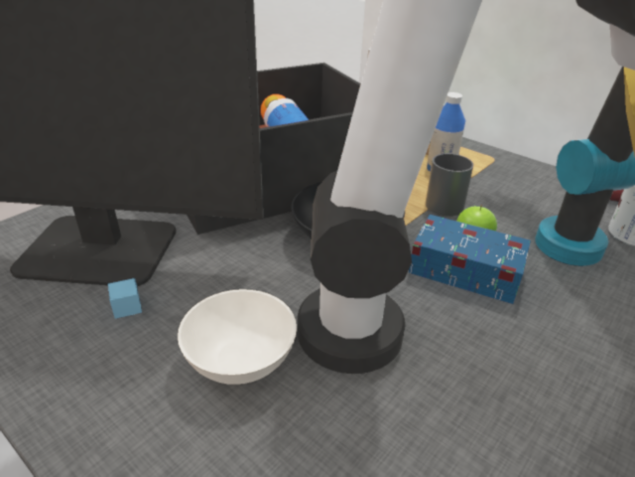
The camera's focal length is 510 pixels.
Q1. Would you say the bottle at x=447, y=129 or the monitor at x=126, y=126 is farther from the camera?
A1. the bottle

Q2. please estimate depth for the point at x=211, y=121
In mm, please.
A2. 683 millimetres

Q3. Depth of the box at x=469, y=257 from the viewer? In mm, please.
A3. 746 millimetres

Q4. Along the viewing direction, how far away is the point at x=424, y=167? In mm, please.
A4. 1105 millimetres

